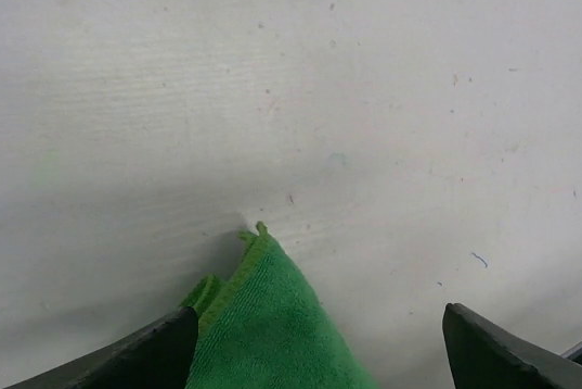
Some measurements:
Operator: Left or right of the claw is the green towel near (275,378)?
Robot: Left
